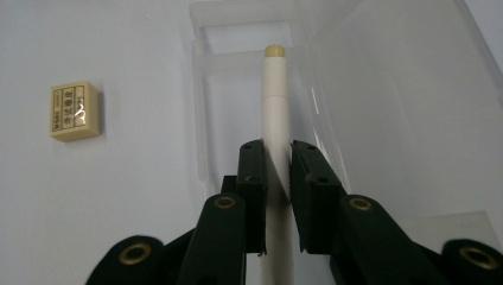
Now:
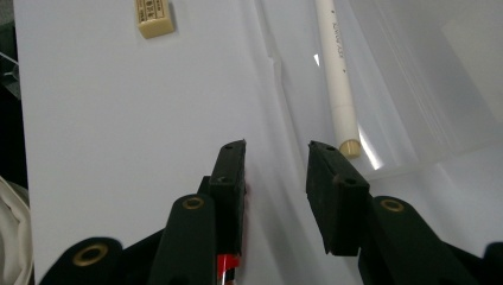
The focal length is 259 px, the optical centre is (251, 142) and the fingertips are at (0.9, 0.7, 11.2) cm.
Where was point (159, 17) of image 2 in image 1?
[78, 125]
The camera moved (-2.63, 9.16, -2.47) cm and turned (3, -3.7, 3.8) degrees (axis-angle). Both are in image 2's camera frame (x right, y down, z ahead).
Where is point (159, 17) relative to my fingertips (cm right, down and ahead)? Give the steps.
In image 1: (78, 125)
Lens distortion: small
Without the rotation = (78, 125) rotated by (-3, 3.7, -3.8) degrees = (101, 149)
Shift in y = 149 - 17 = 132 px
Pixels from centre = 149 - 142 = 7 px
Depth = (focal length · move down - pixels from centre · move ahead) / shift = (259 · 9.16 - 7 · (-2.47)) / 132 = (2372.44 - (-17.29)) / 132 = 2389.73 / 132 = 18.1 cm
Right of the camera = (x - centre x) · depth / focal length = (159 - 251) · 18.1 / 259 = -6.4 cm
Down from the camera = (y - centre y) · depth / focal length = (17 - 142) · 18.1 / 259 = -8.7 cm
Offset = (right, down, depth) - fingertips = (-6.4, -8.7, 18.1) - (0.9, 0.7, 11.2) = (-7.3, -9.4, 6.9) cm
Is that point where the fingertips would close? no
